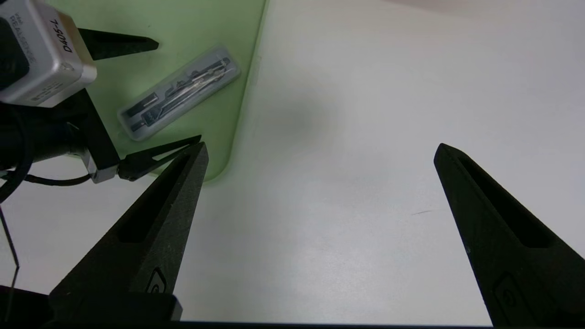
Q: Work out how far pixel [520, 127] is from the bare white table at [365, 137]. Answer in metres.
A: 0.163 metres
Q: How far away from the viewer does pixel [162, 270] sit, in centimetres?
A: Approximately 7.7 centimetres.
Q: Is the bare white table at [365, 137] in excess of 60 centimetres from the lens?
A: no
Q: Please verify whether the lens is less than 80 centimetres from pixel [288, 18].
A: yes
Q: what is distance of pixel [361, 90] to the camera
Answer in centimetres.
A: It's roughly 30.6 centimetres from the lens.
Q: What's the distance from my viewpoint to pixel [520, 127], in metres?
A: I'd say 0.306 metres.
